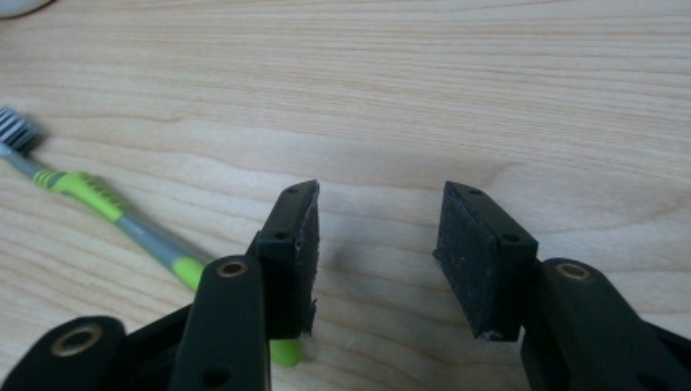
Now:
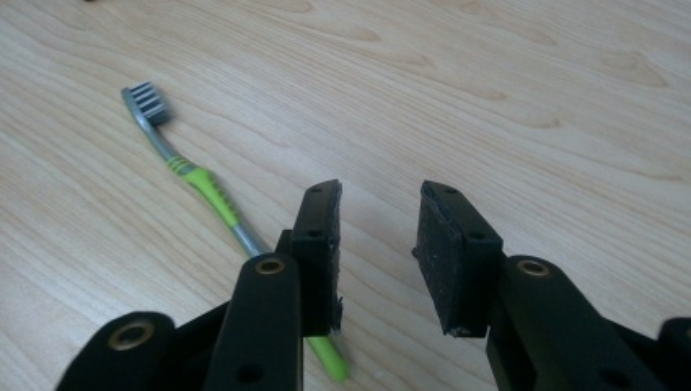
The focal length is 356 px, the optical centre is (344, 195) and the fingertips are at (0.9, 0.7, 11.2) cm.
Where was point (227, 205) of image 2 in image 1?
[106, 199]
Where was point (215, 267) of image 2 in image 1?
[114, 281]
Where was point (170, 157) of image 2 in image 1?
[35, 173]
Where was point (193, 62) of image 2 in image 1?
[62, 76]
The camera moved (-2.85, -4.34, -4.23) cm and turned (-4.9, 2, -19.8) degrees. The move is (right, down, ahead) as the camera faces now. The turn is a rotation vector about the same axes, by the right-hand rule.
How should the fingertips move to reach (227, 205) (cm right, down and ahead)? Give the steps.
Match in image 1: (106, 199)
Lens distortion: small
With the camera's turn undone = (106, 199) rotated by (4.9, -2, 19.8) degrees = (103, 83)
Parallax in x = 103 - 227 = -124 px
Pixels from centre = 103 - 344 = -241 px
Depth = (focal length * move right - pixels from centre * move ahead) / parallax = (356 * (-2.85) - (-241) * (-4.23)) / (-124) = (-1014.6 - 1019.43) / (-124) = -2034.03 / (-124) = 16.4 cm
Right of the camera = (x - centre x) * depth / focal length = (227 - 344) * 16.4 / 356 = -5.4 cm
Down from the camera = (y - centre y) * depth / focal length = (205 - 195) * 16.4 / 356 = 0.5 cm
From the fingertips = (right, down, depth) - fingertips = (-5.4, 0.5, 16.4) - (0.9, 0.7, 11.2) = (-6.3, -0.2, 5.2) cm
Would closing now pinch that exact spot? no
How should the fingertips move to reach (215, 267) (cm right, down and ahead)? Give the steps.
Match in image 1: (114, 281)
Lens distortion: small
With the camera's turn undone = (114, 281) rotated by (4.9, -2, 19.8) degrees = (87, 166)
Parallax in x = 87 - 215 = -128 px
Pixels from centre = 87 - 344 = -257 px
Depth = (focal length * move right - pixels from centre * move ahead) / parallax = (356 * (-2.85) - (-257) * (-4.23)) / (-128) = (-1014.6 - 1087.11) / (-128) = -2101.71 / (-128) = 16.4 cm
Right of the camera = (x - centre x) * depth / focal length = (215 - 344) * 16.4 / 356 = -5.9 cm
Down from the camera = (y - centre y) * depth / focal length = (267 - 195) * 16.4 / 356 = 3.3 cm
From the fingertips = (right, down, depth) - fingertips = (-5.9, 3.3, 16.4) - (0.9, 0.7, 11.2) = (-6.8, 2.6, 5.2) cm
Would closing now pinch that exact spot? no
